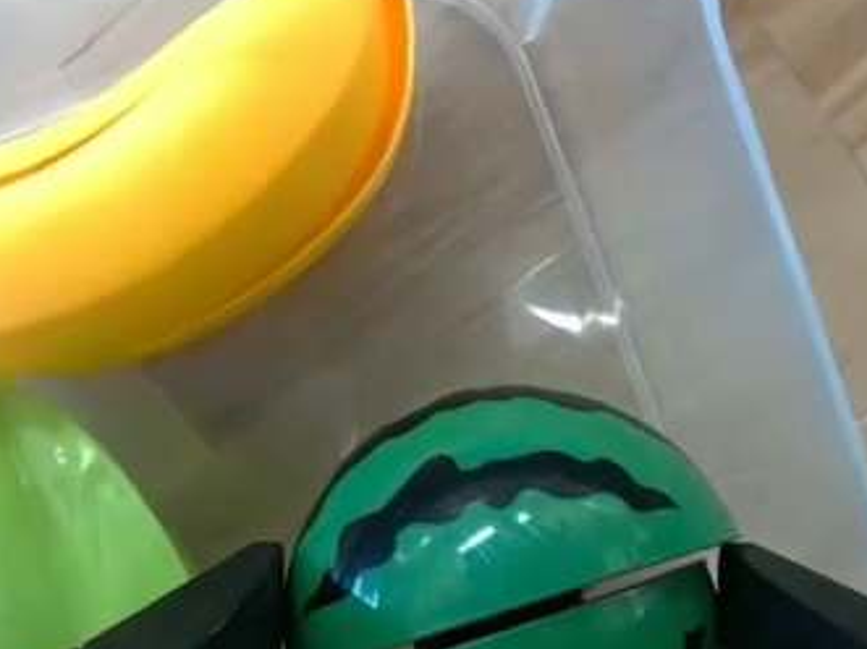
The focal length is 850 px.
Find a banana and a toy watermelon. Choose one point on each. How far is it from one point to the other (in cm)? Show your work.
Banana: pixel (95, 197), depth: about 10.5 cm
Toy watermelon: pixel (498, 626), depth: about 8.7 cm
Offset across the image: about 6.9 cm
Depth offset = 10.5 - 8.7 = 1.8 cm
Distance = sqrt(offset across the image^2 + depth offset^2) = sqrt(6.9^2 + 1.8^2) = 7.1 cm
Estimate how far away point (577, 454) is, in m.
0.094
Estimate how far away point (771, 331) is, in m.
0.147
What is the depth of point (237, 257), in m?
0.112
